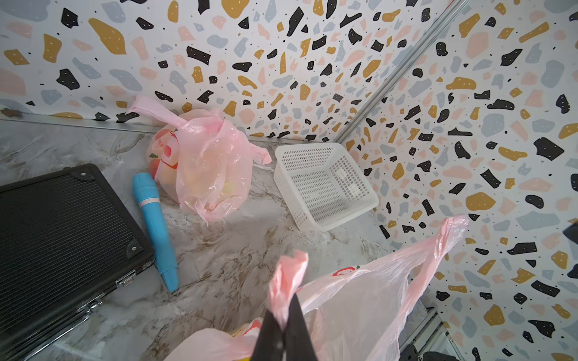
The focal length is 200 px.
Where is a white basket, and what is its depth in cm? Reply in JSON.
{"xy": [325, 184], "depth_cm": 76.9}
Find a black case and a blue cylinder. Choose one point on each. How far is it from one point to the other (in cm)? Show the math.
Black case: pixel (62, 237), depth ≈ 29.9 cm
Blue cylinder: pixel (154, 224), depth ≈ 39.6 cm
Gap in the image plane ≈ 7.5 cm
Depth gap = 39.6 − 29.9 = 9.7 cm
Total distance = √(gap in the image plane² + depth gap²) = √(7.5² + 9.7²) = 12.3 cm
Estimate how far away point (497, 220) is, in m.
0.594
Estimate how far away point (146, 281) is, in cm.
37.1
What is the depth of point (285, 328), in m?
0.072
